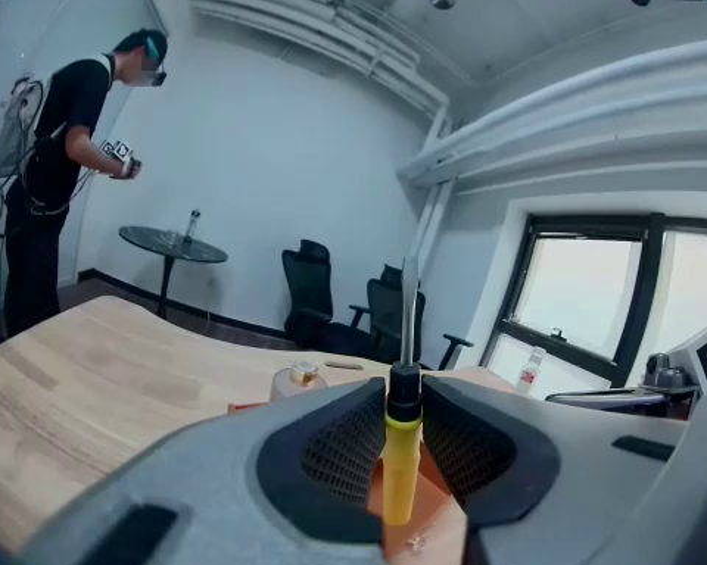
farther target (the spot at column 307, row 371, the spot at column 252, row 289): the spot at column 252, row 289
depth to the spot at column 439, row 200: 5.9 feet
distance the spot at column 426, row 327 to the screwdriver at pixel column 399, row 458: 6.2 feet
